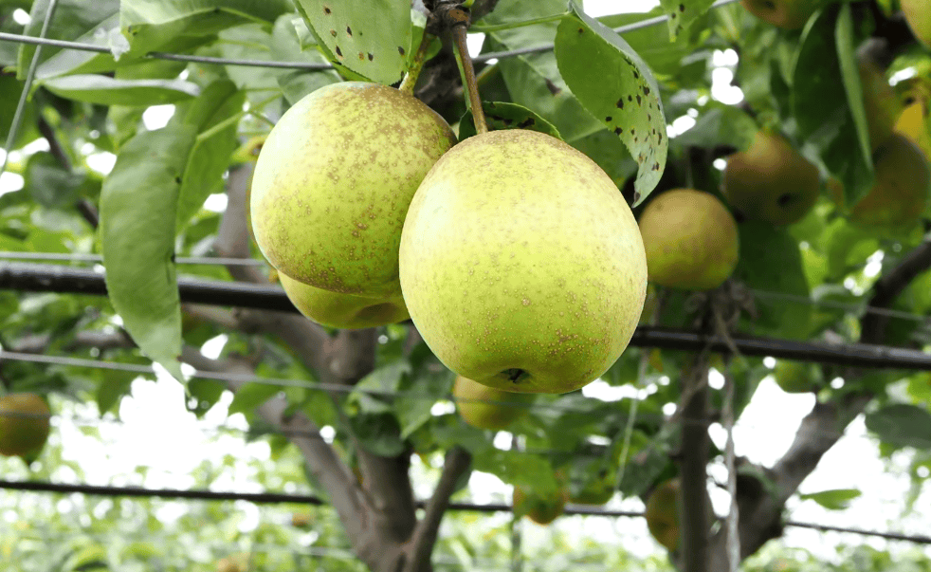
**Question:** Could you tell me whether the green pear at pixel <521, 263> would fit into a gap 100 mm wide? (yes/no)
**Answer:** Yes.

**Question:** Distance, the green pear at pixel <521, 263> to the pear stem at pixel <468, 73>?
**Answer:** Looks like 81 mm.

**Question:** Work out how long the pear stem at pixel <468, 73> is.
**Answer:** Roughly 42 mm.

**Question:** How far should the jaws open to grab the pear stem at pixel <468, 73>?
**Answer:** It measures about 4 mm.

